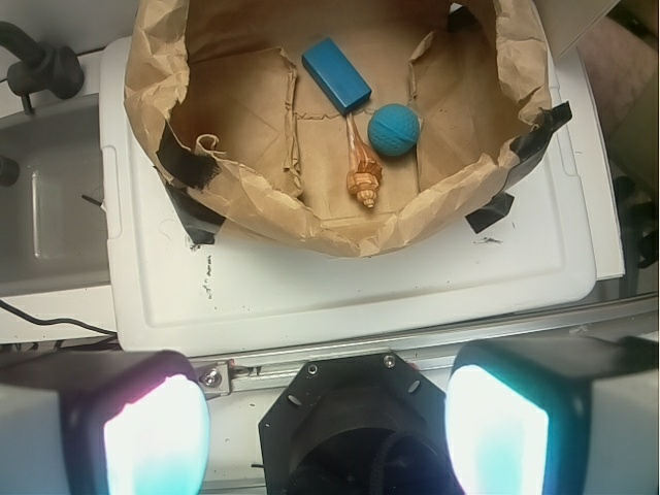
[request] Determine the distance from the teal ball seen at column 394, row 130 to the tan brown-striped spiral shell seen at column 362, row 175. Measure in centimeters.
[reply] 4.1 cm
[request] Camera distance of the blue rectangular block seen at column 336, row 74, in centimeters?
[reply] 28.1 cm
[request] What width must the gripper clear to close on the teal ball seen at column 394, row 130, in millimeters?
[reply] 40 mm
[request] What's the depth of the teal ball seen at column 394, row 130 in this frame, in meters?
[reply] 0.255 m
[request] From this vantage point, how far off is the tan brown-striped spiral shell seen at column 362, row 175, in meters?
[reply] 0.263 m
